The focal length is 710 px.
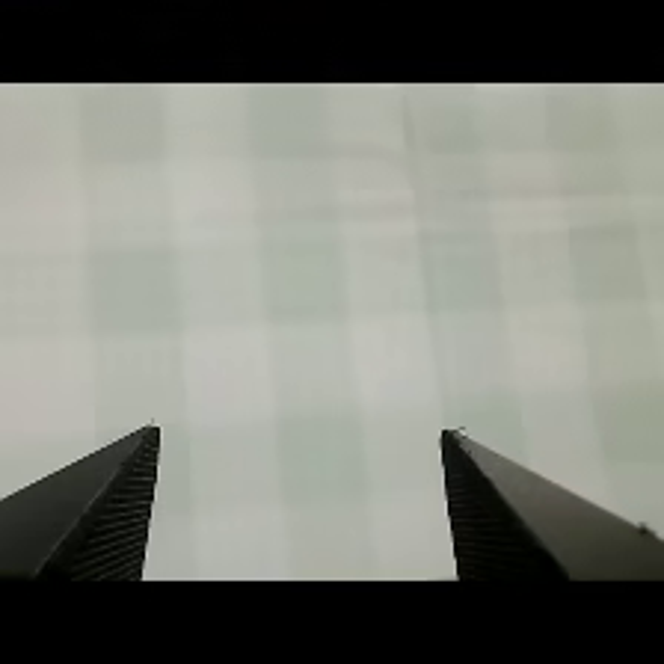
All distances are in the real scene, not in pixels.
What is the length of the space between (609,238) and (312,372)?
165 millimetres

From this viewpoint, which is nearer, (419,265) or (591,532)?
(591,532)

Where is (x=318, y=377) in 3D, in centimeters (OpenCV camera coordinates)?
(0.4, 1.5, 31.6)

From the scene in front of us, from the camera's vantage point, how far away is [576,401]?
1.094 ft

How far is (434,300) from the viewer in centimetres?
33.1

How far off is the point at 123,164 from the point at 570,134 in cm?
22.0

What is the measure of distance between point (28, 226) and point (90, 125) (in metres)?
0.053

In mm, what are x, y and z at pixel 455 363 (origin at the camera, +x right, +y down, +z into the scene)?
(67, 9, 328)

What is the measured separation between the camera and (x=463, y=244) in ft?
1.110

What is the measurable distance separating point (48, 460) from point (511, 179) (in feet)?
0.817

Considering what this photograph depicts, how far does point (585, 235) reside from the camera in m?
0.350

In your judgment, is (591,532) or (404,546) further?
(404,546)

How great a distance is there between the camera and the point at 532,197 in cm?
34.9

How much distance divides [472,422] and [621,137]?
0.556 ft

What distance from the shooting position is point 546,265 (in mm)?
344

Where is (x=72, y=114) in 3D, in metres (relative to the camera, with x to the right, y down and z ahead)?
(-0.105, -0.101, 0.314)

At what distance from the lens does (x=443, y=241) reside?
0.337 m

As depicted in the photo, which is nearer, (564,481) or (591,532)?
(591,532)

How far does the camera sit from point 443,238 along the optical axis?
13.26 inches

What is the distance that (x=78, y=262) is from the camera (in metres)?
0.305

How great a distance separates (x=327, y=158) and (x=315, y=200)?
0.021 metres
